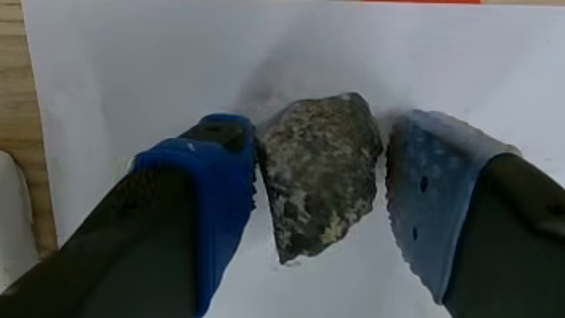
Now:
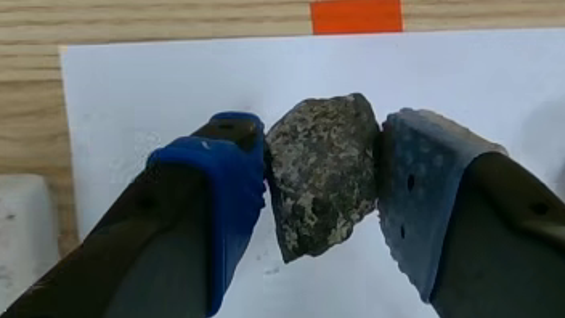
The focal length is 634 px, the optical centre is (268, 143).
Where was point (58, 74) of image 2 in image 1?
[21, 29]
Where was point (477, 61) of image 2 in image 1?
out of view
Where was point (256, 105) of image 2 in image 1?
[276, 83]
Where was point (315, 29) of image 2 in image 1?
out of view
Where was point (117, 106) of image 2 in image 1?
[99, 73]
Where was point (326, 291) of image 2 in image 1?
[345, 293]
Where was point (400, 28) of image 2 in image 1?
out of view
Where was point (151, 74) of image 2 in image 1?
[143, 36]
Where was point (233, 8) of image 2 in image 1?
out of view
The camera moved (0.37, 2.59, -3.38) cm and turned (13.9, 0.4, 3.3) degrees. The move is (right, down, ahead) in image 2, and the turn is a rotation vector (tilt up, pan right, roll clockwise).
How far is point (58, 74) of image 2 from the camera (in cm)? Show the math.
In image 1: (21, 29)
Lens distortion: small
With the camera's turn undone = (21, 29) rotated by (-13.9, -0.4, -3.3) degrees = (17, 198)
Shift in y = 198 - 74 = 124 px
Pixels from centre = 198 - 143 = 55 px
Depth = (focal length * move down - pixels from centre * move ahead) / shift = (634 * 2.59 - 55 * (-3.38)) / 124 = (1642.06 - (-185.9)) / 124 = 1827.96 / 124 = 14.7 cm
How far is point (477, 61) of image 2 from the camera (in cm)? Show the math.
In image 1: out of view, so can't triangulate
Depth: about 14.5 cm
